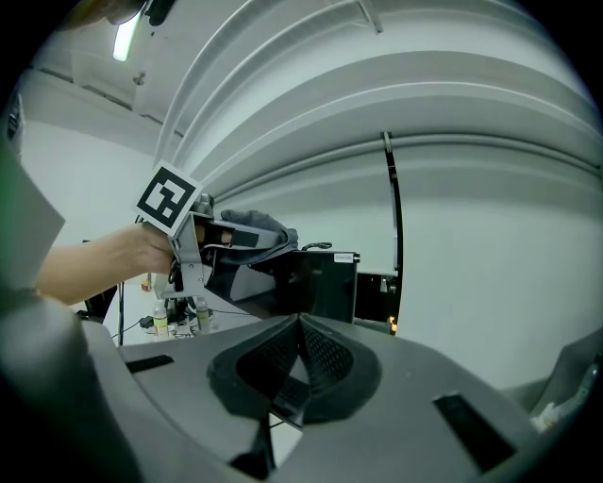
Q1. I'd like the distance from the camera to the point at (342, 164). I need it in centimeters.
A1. ~65.1 centimeters

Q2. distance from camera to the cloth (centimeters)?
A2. ~21.0 centimeters

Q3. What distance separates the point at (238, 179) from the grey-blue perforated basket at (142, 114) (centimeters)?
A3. can't see any grey-blue perforated basket

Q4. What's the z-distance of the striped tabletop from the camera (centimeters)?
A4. not in this picture

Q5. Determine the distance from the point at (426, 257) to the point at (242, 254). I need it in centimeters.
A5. ~56.8 centimeters

